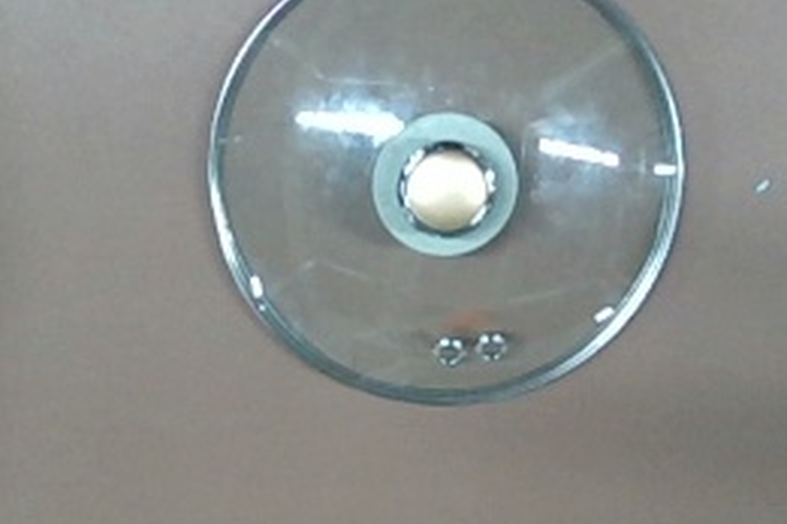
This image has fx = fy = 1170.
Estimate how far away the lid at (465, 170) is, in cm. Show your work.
True span ≈ 24.2 cm
Edge pixels: (212, 170), (682, 170)
Apparent span = 682 - 212 = 470 px
Depth = focal length · true span / apparent span = 1170 · 24.2 / 470 = 60.2 cm
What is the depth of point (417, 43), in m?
0.596
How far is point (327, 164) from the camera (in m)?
0.607
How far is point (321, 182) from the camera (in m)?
0.609
